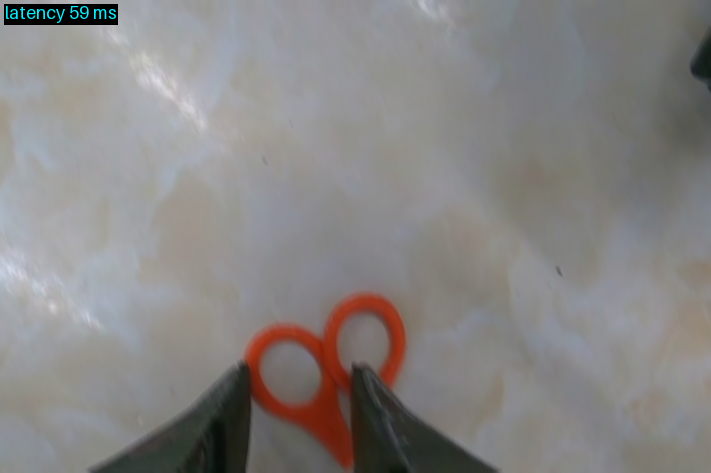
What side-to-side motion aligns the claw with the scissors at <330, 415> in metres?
0.009 right
